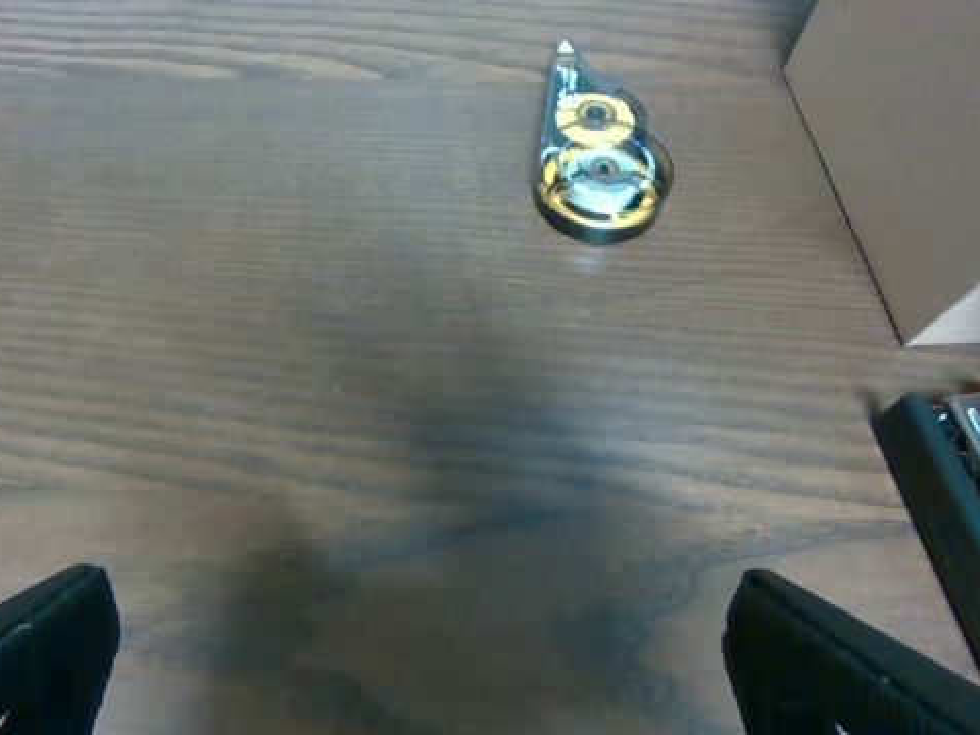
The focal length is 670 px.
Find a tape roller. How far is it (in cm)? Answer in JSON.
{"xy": [603, 176], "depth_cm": 22.8}
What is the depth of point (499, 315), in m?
0.216
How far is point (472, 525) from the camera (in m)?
0.183
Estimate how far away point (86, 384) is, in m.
0.207
